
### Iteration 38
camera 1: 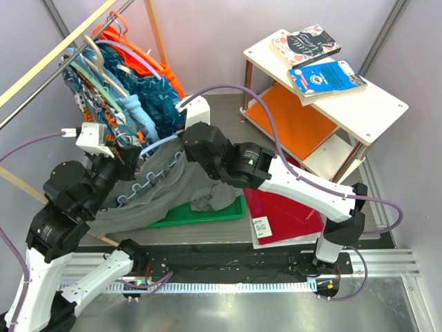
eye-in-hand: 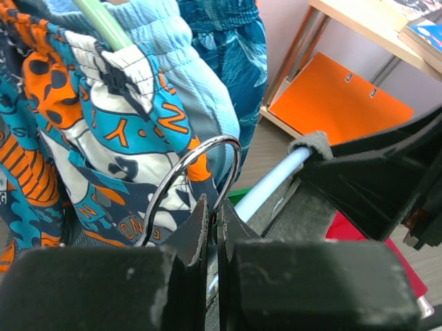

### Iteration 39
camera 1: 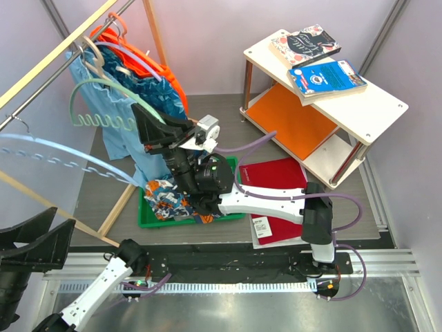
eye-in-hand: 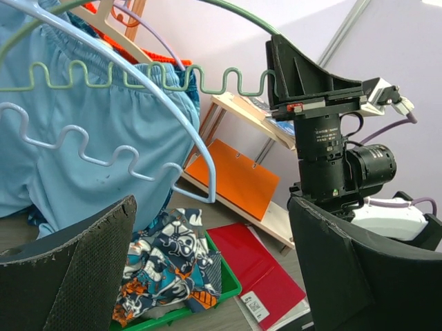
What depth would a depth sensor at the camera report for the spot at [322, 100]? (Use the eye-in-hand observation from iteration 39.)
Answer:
315 mm
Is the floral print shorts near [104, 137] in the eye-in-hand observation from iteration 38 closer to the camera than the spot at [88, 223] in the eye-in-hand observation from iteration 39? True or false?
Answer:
false
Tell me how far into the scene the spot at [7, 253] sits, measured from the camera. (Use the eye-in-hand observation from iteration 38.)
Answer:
447 mm
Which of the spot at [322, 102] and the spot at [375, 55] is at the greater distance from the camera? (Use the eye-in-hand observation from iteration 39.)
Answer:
the spot at [375, 55]
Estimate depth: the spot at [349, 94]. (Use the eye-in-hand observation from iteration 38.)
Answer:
745 mm
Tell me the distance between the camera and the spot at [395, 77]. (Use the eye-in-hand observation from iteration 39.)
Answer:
985 mm
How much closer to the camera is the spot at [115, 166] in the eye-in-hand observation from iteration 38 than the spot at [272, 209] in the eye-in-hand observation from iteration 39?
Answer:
831 mm
